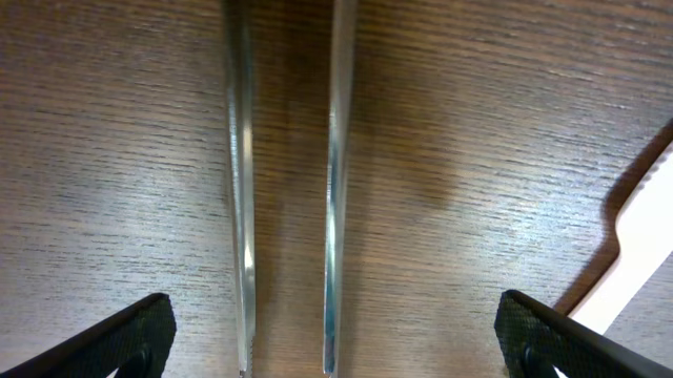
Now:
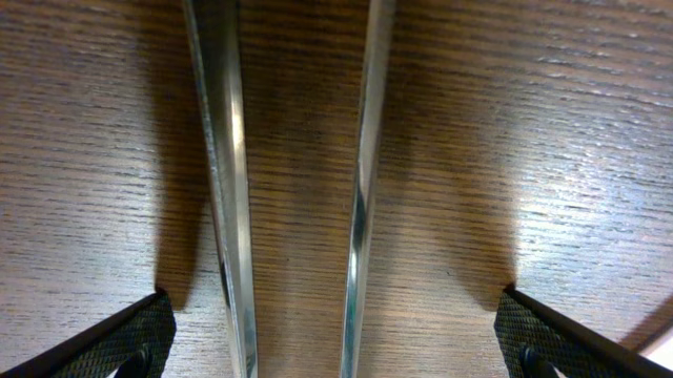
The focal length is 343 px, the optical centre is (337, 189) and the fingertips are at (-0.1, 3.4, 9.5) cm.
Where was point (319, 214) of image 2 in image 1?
[309, 164]
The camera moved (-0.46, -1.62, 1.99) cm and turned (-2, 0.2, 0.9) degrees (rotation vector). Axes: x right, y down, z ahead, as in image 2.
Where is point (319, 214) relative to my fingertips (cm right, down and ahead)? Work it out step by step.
Match in image 1: (309, 164)
Lens distortion: small
Corrected for the turn = (309, 164) rotated by (2, -0.2, -0.9) degrees = (307, 152)
Parallax in y = 152 - 214 = -62 px
Pixels from centre = 152 - 189 = -37 px
Depth = (focal length * move down - pixels from centre * move ahead) / parallax = (343 * (-1.62) - (-37) * 1.99) / (-62) = (-555.66 - (-73.63)) / (-62) = -482.03 / (-62) = 7.8 cm
Right of the camera = (x - centre x) * depth / focal length = (319 - 337) * 7.8 / 343 = -0.4 cm
Down from the camera = (y - centre y) * depth / focal length = (214 - 189) * 7.8 / 343 = 0.6 cm
Offset = (right, down, depth) - fingertips = (-0.4, 0.6, 7.8) - (-0.1, 3.4, 9.5) = (-0.3, -2.8, -1.7) cm
Between the fingers? no
